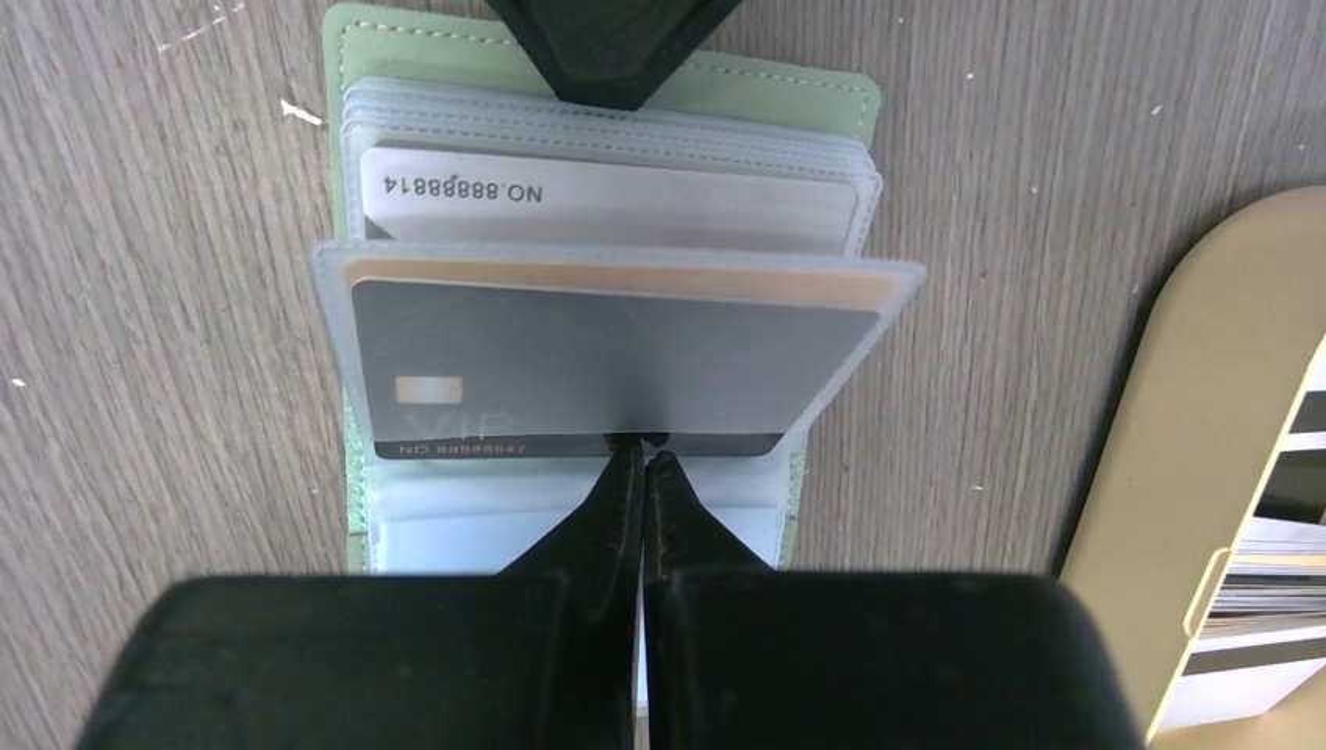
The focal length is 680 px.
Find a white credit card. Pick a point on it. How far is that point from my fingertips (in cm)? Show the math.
Where the fingertips would meet: at (641, 465), depth ≈ 14.9 cm
White credit card: at (444, 196), depth ≈ 10.8 cm
Forward = object depth - fingertip depth = 10.8 - 14.9 = -4.1 cm
Right of the fingertips ≈ -3.0 cm
Down from the fingertips ≈ -4.8 cm
Total distance = √(forward² + right² + down²) = √((-4.1)² + (-3.0)² + (-4.8)²) = 7.0 cm
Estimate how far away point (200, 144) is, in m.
0.12
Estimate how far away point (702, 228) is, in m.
0.12
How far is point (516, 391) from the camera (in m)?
0.12
